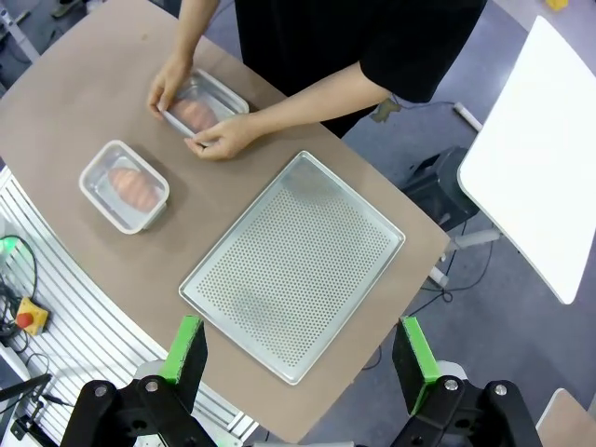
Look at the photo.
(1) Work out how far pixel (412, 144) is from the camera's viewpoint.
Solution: 1.81 m
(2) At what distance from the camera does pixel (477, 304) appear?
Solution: 1.70 m
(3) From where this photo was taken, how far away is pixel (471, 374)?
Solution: 1.64 m
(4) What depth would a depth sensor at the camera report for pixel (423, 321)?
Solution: 1.64 m
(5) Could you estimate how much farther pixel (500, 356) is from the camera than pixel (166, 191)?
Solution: 1.06 m
